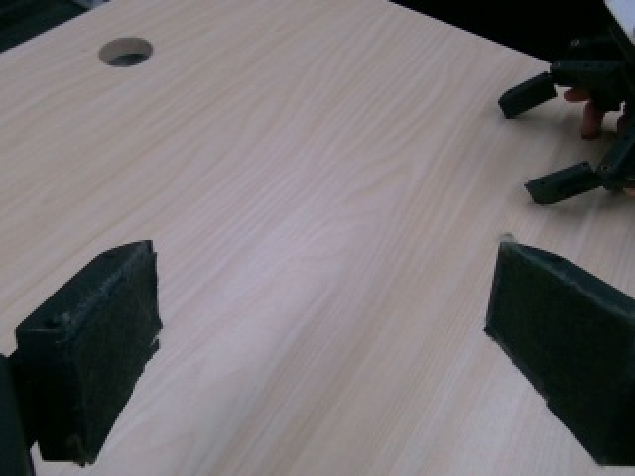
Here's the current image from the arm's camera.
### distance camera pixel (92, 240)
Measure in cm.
27.1

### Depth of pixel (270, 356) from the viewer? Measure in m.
0.241

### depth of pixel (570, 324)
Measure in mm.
77

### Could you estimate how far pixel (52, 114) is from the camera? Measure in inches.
13.2

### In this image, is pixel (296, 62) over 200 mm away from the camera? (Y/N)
Y

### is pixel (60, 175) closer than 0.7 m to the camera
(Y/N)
Y

